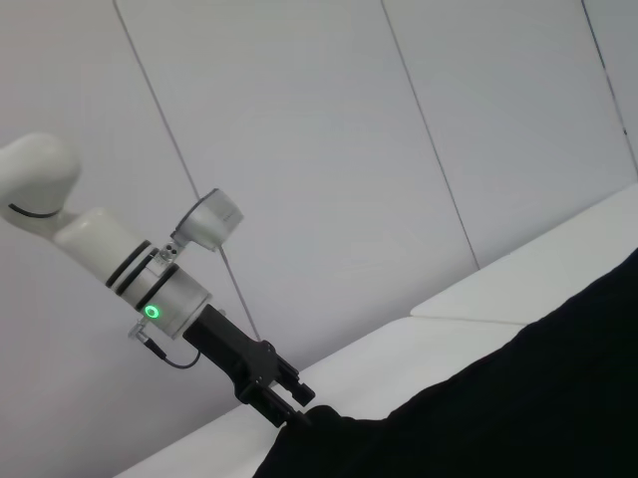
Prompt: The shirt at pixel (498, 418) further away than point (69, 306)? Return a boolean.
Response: false

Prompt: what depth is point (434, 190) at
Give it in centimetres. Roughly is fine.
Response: 100

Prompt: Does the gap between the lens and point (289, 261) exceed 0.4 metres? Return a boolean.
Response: true

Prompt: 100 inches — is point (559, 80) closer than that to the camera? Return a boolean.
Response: true

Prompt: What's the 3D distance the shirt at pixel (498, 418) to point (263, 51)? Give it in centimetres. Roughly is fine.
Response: 64

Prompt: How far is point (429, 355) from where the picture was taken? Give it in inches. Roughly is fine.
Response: 28

